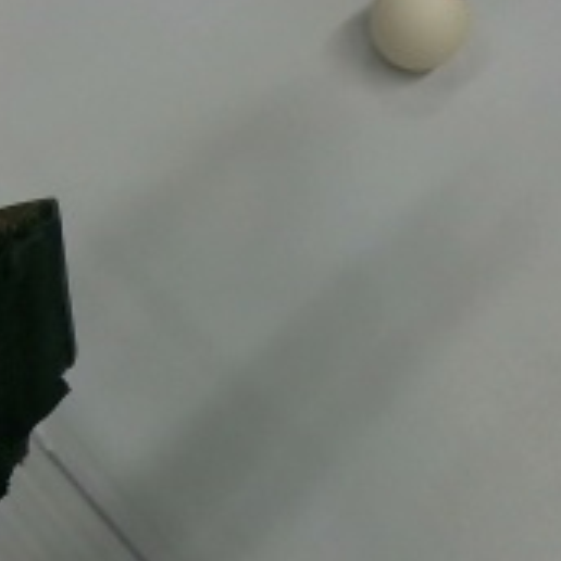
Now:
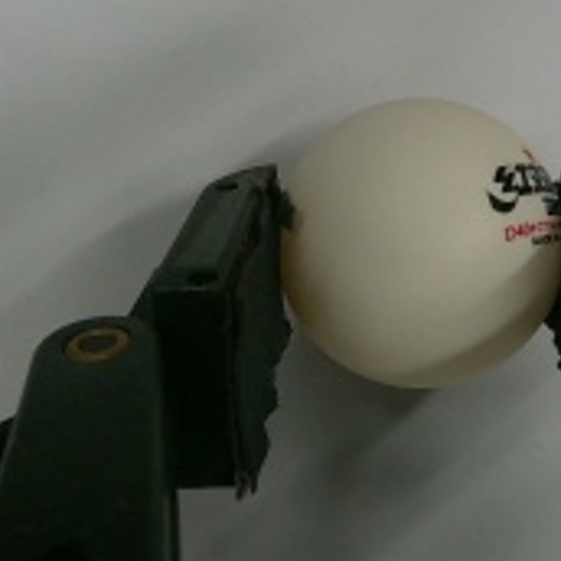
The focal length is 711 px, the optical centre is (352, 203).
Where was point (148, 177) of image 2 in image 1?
[320, 28]
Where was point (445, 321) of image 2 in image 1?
[448, 22]
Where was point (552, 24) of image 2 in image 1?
out of view
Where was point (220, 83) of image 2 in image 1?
out of view
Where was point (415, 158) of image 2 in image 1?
out of view
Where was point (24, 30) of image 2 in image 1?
out of view
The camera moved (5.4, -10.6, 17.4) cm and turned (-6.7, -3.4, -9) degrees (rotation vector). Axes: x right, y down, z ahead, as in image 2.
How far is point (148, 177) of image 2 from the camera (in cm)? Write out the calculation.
Match in image 1: (320, 28)
Lens distortion: small
Corrected for the turn = (320, 28) rotated by (6.7, 3.4, 9) degrees = (397, -63)
Parallax in x = 397 − 148 = 249 px
Pixels from centre = 397 − 352 = 45 px
Depth = (focal length × move right − pixels from centre × move ahead) / parallax = (711 × 5.4 − 45 × 17.4) / 249 = (3839.4 − 783) / 249 = 3056.4 / 249 = 12.3 cm
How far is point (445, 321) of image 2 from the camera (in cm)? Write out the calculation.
Match in image 1: (448, 22)
Lens distortion: small
Corrected for the turn = (448, 22) rotated by (6.7, 3.4, 9) degrees = (531, -50)
Parallax in y = -50 − 321 = -371 px
Pixels from centre = -50 − 203 = -253 px
Depth = (focal length × move down − pixels from centre × move ahead) / parallax = (711 × (-10.6) − (-253) × 17.4) / (-371) = (-7536.6 − (-4402.2)) / (-371) = -3134.4 / (-371) = 8.4 cm
